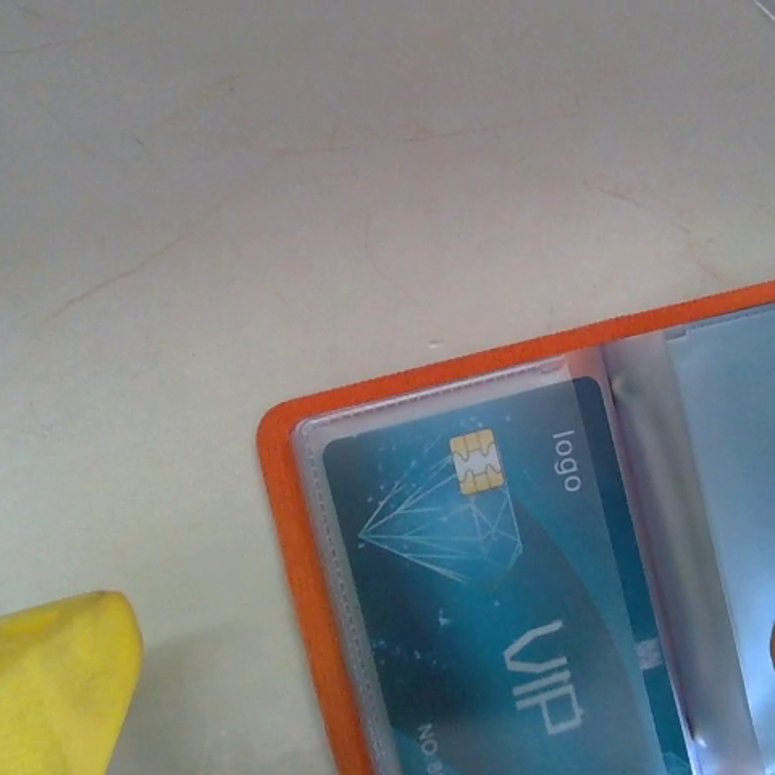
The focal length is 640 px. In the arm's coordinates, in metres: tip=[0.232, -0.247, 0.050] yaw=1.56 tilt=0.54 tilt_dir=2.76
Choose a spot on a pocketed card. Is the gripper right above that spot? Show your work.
Pocketed card: pixel (491, 632)
Where the gripper would land: (425, 582)
Offset right in the image ≈ 0.012 m
Offset up in the image ≈ -0.010 m
Image right, in the arm's axes = (cos(yaw), sin(yaw)) = (cos(1.56), sin(1.56)) = (0.011, 1.000)
Image up, in the arm's axes = (-sin(yaw), cos(yaw)) = (-1.000, 0.011)
Move = offset right · image right + offset up · image up = 0.012 · (0.011, 1.000) + (-0.010) · (-1.000, 0.011) = (0.010, 0.012) m
Goal = tip + move = (0.232, -0.247) + (0.010, 0.012) = (0.242, -0.235) m
Length of the move = √(0.010² + 0.012²) = 0.016 m
Lined up (within 0.02 m)? 0.016 < 0.02, so yes
